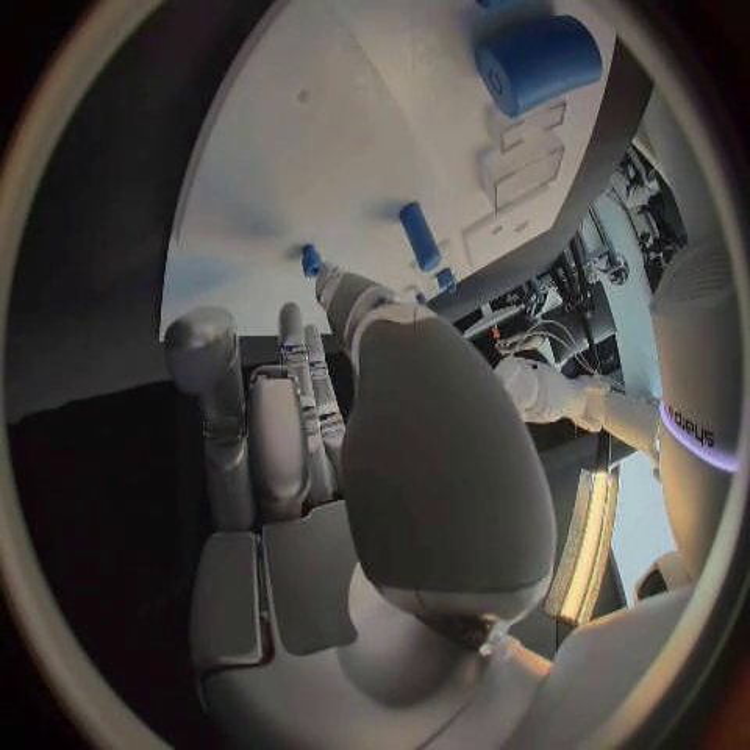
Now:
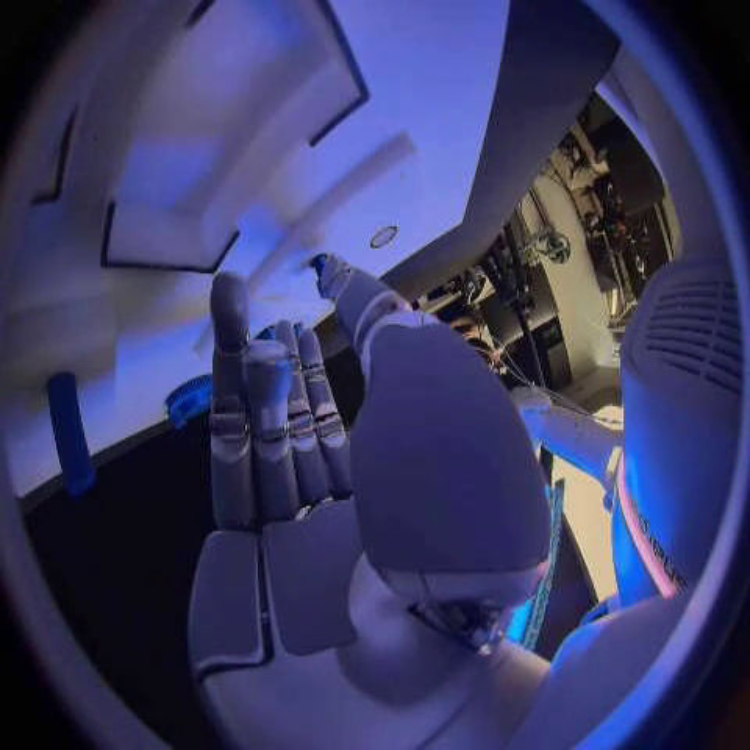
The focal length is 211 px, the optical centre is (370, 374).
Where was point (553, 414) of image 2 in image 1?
[611, 398]
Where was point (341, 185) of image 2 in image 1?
[524, 198]
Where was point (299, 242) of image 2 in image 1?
[499, 218]
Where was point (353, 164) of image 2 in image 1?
[531, 191]
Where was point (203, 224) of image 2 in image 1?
[509, 193]
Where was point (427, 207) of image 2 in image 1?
[541, 216]
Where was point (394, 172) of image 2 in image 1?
[539, 197]
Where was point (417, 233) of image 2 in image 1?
[530, 232]
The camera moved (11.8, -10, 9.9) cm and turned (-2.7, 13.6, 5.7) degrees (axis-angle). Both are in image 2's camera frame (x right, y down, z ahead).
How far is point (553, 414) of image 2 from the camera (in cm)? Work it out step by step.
Same point in image 1: (611, 398)
Lens distortion: too large to triangulate
Depth ≈ 36.0 cm
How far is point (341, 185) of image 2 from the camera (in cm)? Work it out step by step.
Same point in image 1: (524, 198)
Lens distortion: too large to triangulate
Depth ≈ 8.1 cm
